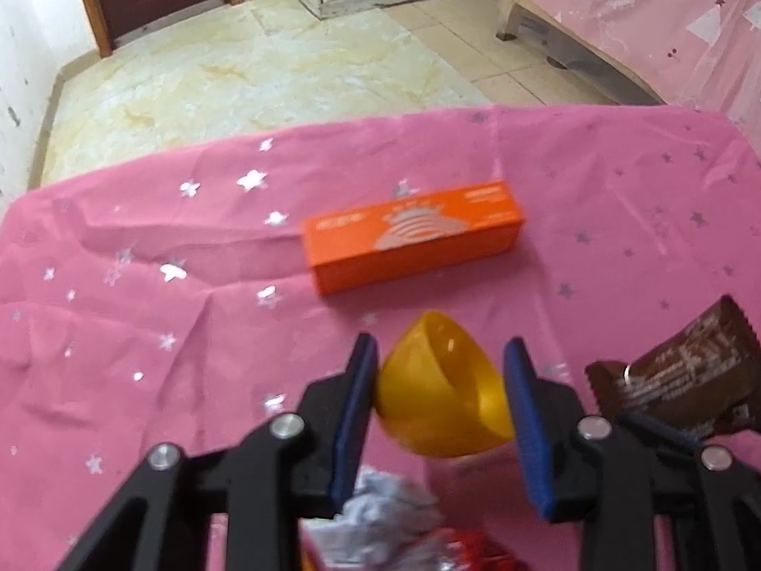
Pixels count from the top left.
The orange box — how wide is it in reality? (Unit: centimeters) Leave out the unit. 3.1
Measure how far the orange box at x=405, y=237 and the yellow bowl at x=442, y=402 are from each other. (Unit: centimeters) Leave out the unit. 8.3
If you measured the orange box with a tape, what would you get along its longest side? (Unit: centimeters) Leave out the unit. 9.1
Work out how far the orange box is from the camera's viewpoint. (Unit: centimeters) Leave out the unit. 16.4
